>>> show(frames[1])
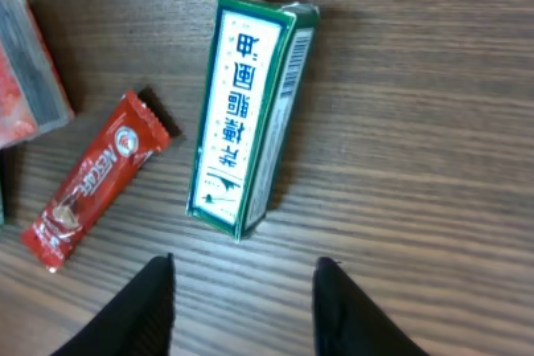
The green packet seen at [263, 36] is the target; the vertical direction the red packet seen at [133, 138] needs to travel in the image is up.
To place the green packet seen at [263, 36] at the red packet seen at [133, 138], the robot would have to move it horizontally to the left in the image.
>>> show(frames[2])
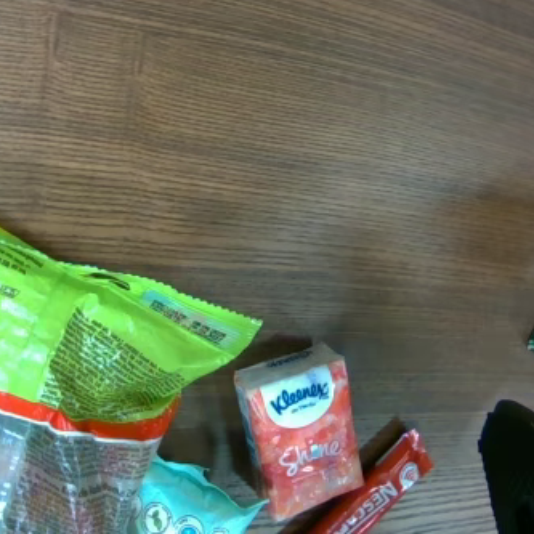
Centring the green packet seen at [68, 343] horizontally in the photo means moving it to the right.
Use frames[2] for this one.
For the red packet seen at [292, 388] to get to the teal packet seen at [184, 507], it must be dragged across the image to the left.
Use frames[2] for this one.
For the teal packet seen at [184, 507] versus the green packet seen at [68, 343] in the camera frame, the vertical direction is down.
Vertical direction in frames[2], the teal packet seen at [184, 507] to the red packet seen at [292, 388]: up.
